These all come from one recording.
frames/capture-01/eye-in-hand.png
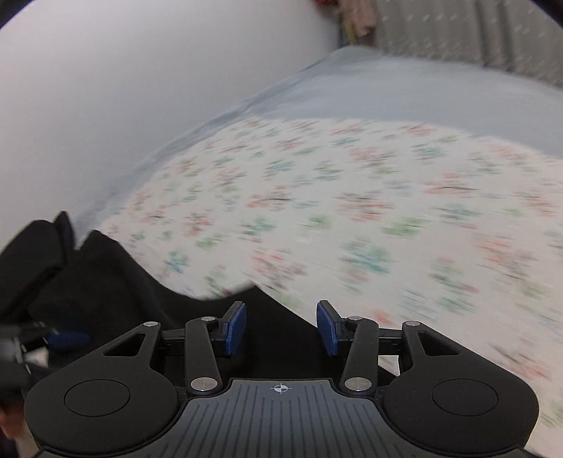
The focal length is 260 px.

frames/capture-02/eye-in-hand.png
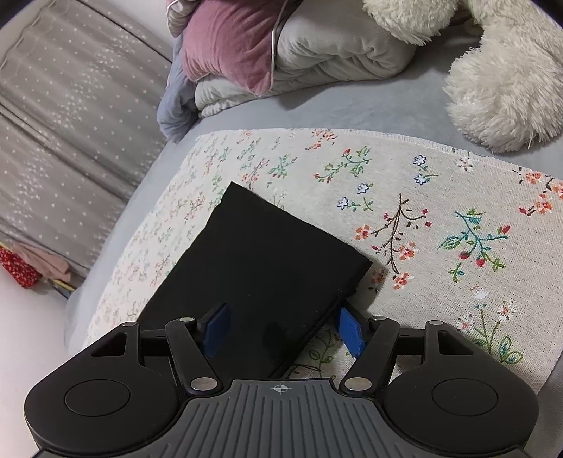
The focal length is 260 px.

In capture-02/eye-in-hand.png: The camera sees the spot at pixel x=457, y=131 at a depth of 130 mm.
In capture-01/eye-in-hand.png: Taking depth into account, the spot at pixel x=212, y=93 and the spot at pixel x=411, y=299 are 1456 mm apart.
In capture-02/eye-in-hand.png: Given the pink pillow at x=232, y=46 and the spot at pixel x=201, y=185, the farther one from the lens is the spot at pixel x=201, y=185.
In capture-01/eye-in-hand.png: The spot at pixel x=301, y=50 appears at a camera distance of 1470 mm.
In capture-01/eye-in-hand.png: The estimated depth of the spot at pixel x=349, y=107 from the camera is 347 mm.
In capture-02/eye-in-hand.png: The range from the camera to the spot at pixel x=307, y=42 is 200 mm.
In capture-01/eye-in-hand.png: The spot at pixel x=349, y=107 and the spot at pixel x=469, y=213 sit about 265 mm from each other.
